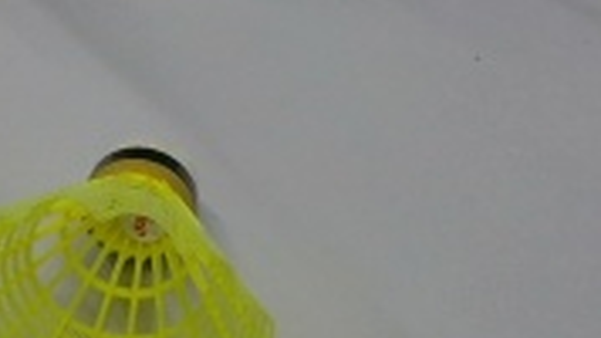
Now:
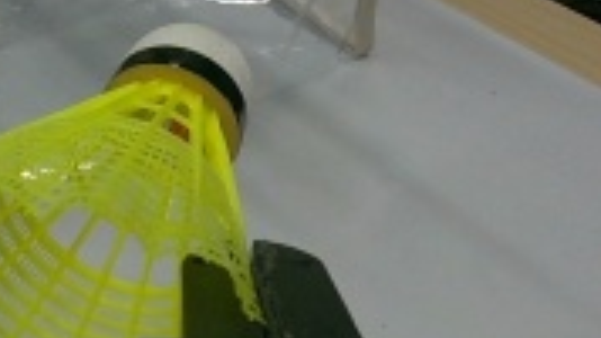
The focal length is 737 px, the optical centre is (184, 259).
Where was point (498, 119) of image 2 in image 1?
out of view
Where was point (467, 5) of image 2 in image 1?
out of view
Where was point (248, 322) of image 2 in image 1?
on the gripper
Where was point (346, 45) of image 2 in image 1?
out of view
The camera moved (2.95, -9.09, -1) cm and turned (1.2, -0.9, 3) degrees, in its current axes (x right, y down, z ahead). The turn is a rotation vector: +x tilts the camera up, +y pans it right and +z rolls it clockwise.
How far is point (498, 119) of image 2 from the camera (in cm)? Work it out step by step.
In image 1: out of view, so can't triangulate
Estimated depth ≈ 33.9 cm
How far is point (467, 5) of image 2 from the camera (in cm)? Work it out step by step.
In image 1: out of view, so can't triangulate
Estimated depth ≈ 44.9 cm
